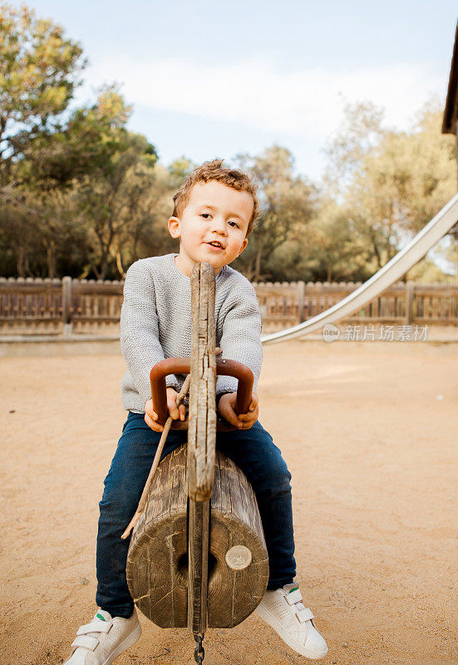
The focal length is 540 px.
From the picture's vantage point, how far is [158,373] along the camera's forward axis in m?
1.30

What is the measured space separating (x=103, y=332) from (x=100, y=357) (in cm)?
197

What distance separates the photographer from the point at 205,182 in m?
1.68

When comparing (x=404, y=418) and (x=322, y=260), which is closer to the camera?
(x=404, y=418)

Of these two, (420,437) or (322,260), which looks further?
(322,260)

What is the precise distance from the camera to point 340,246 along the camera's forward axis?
26.5m

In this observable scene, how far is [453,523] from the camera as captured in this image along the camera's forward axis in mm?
3000

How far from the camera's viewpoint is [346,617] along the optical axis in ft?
6.84

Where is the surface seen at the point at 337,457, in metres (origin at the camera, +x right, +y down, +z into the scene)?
(0.86, 0.99, 4.23)

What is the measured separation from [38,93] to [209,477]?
17230 mm

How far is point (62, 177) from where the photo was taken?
17703 mm

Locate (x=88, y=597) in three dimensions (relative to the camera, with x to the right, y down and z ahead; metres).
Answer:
(-0.58, 1.09, 2.21)

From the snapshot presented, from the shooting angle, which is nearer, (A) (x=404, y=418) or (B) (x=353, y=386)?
(A) (x=404, y=418)

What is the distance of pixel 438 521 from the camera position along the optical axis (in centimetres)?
301

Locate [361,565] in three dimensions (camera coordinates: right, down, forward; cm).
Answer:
(62, 110, 253)

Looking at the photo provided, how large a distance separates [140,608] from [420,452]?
11.5 ft

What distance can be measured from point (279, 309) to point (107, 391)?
7.46 meters

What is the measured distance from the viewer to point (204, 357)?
1.20m

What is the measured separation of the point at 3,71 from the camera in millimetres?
15016

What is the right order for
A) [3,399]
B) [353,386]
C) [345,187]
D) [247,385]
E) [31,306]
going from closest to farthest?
[247,385], [3,399], [353,386], [31,306], [345,187]

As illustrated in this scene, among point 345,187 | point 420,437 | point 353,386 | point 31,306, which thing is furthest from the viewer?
point 345,187

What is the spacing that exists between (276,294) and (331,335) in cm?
281

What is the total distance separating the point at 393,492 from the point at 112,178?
21.9 m
